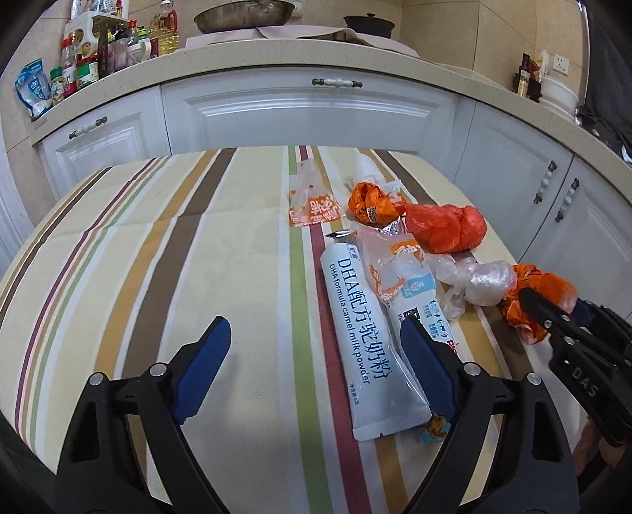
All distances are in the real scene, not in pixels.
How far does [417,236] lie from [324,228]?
9.1 centimetres

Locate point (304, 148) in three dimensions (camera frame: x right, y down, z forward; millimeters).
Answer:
(-23, -197, 416)

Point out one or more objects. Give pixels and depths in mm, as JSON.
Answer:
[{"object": "sachet", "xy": [363, 340], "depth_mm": 135}]

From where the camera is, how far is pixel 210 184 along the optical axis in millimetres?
303

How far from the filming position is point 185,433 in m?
0.10

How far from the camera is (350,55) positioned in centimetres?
40.4

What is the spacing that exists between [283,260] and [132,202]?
25.9 cm

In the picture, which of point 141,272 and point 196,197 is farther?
point 196,197

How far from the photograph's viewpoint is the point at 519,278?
15.5 centimetres

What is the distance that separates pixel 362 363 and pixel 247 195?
0.23 meters

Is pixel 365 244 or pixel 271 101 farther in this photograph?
pixel 271 101

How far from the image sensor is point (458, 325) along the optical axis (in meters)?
0.17

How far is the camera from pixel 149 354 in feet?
0.44

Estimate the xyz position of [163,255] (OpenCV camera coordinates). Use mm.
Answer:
(-148, 0, 203)

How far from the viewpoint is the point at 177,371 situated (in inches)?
2.77

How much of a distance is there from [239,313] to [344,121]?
1.783 ft

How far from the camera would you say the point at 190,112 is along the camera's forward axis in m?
0.42

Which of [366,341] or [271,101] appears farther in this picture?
[271,101]
